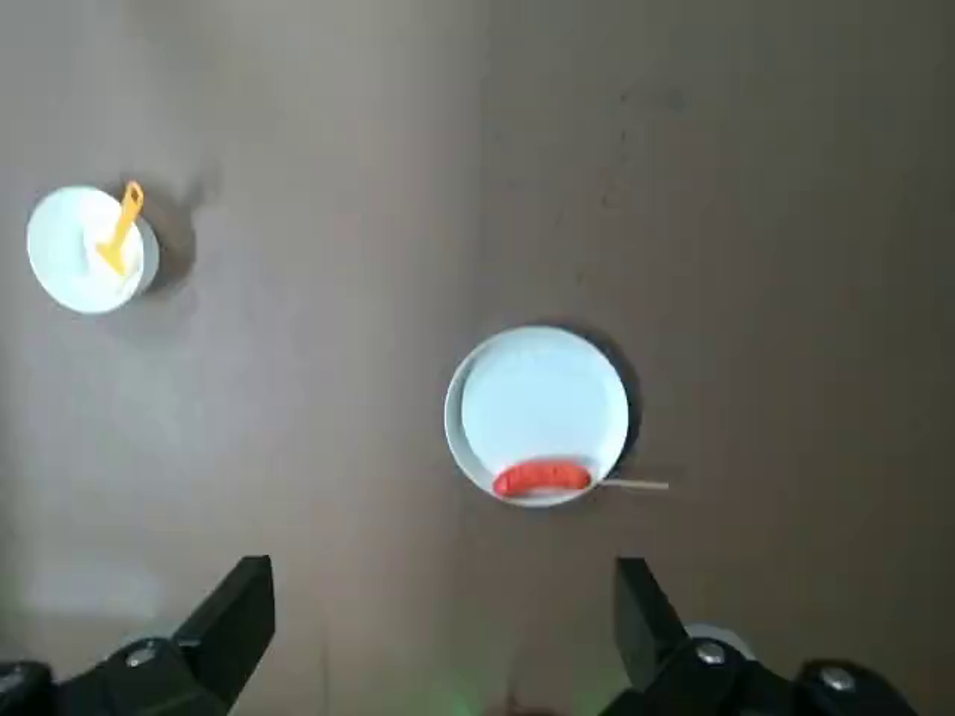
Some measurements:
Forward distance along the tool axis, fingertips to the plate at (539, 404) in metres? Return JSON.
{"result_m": 0.43}
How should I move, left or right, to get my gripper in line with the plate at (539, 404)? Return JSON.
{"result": "right"}
